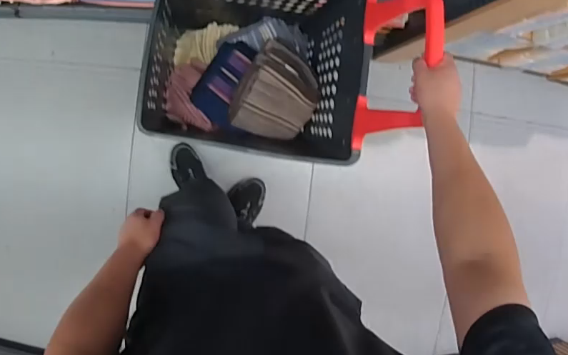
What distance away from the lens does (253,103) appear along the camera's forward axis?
1.084m

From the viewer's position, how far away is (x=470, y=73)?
169.8cm

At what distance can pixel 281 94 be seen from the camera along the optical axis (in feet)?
3.460

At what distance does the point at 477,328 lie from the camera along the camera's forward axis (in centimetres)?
34.2

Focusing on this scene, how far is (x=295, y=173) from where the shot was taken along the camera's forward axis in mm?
1527

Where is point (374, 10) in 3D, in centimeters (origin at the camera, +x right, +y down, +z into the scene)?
(18.5, -33.0, 82.4)

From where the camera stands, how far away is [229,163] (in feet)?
4.814

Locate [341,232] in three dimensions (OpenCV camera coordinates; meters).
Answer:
(0.212, 0.205, 1.616)

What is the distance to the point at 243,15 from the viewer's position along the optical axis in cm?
121.3

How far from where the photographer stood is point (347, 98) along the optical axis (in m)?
0.914

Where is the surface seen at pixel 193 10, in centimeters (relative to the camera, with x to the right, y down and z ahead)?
(-26.1, -48.2, 118.9)

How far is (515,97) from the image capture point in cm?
175.5
